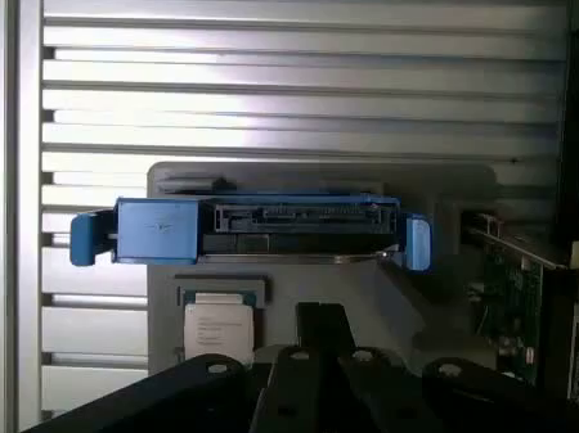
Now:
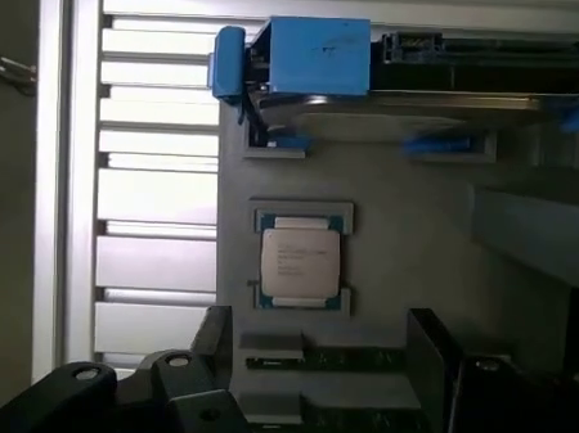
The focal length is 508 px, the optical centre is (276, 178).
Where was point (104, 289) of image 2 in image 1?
[52, 354]
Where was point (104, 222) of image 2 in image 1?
[50, 295]
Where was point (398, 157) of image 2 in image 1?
hidden
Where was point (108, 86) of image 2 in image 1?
[50, 173]
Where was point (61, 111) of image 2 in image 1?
[7, 196]
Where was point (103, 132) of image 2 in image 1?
[45, 215]
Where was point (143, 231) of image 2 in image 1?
[83, 302]
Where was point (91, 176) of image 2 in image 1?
[36, 254]
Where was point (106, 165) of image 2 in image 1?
[49, 244]
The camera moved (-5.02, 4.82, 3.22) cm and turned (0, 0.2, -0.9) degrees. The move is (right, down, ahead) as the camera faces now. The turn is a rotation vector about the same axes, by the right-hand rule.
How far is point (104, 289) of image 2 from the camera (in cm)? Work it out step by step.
In image 1: (52, 354)
Lens distortion: small
With the camera's turn undone = (52, 354) rotated by (0, -0.2, 0.9) degrees = (47, 351)
Shift in y = 351 − 289 = 62 px
Pixels from centre = 351 − 178 = 173 px
Depth = (focal length × move down − pixels from centre × move ahead) ÷ shift = (508 × 4.82 − 173 × 3.22) ÷ 62 = (2448.56 − 557.06) ÷ 62 = 1891.5 ÷ 62 = 30.5 cm
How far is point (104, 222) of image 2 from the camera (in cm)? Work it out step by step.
In image 1: (50, 295)
Lens distortion: small
With the camera's turn undone = (50, 295) rotated by (0, -0.2, 0.9) degrees = (46, 292)
Shift in y = 292 − 222 = 70 px
Pixels from centre = 292 − 178 = 114 px
Depth = (focal length × move down − pixels from centre × move ahead) ÷ shift = (508 × 4.82 − 114 × 3.22) ÷ 70 = (2448.56 − 367.08) ÷ 70 = 2081.48 ÷ 70 = 29.7 cm
